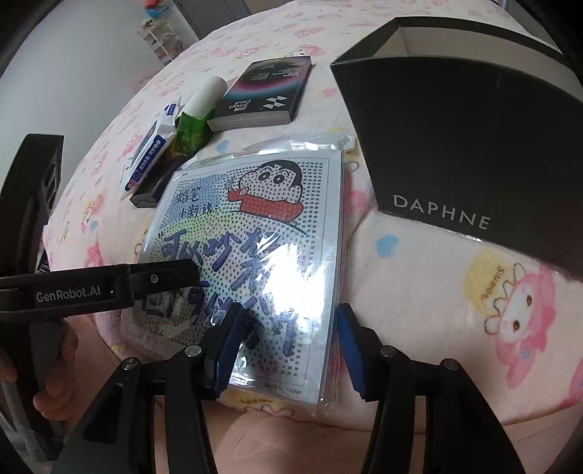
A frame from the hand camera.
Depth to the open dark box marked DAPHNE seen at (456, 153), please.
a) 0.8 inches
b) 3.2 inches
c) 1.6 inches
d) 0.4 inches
b) 3.2 inches
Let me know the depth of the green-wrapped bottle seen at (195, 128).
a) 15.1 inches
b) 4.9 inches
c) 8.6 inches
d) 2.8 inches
c) 8.6 inches
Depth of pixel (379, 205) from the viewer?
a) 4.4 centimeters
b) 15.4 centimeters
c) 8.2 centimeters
b) 15.4 centimeters
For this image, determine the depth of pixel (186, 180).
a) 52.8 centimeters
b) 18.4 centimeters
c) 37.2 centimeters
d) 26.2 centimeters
b) 18.4 centimeters
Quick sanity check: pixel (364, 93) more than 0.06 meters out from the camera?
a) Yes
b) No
a) Yes
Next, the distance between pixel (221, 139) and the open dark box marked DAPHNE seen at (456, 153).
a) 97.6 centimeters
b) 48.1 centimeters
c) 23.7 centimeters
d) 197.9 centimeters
c) 23.7 centimeters
